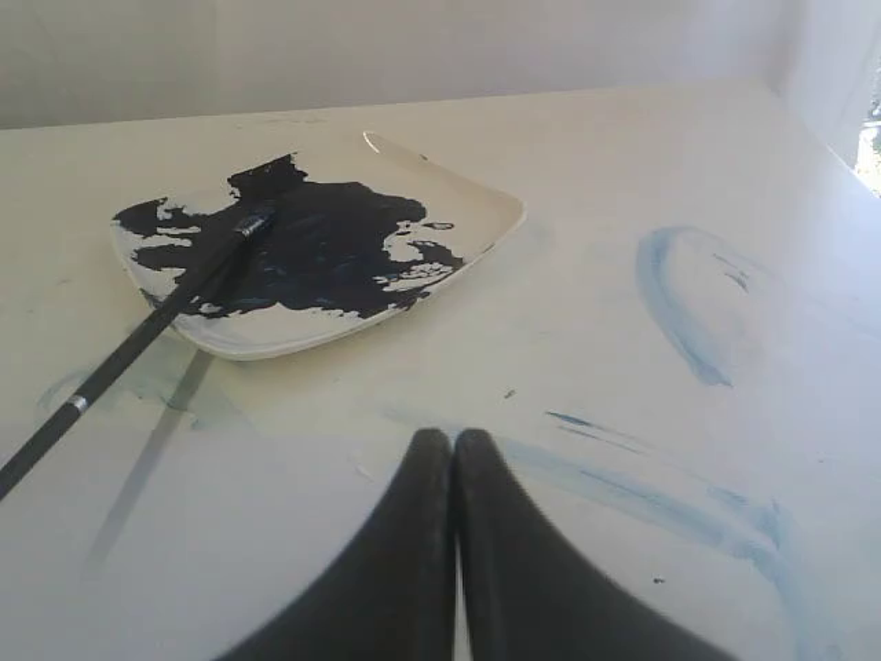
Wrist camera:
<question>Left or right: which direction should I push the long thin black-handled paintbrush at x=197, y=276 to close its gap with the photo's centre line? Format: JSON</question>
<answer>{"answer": "right"}</answer>
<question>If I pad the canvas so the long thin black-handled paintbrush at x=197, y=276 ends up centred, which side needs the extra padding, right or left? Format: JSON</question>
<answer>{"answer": "left"}</answer>
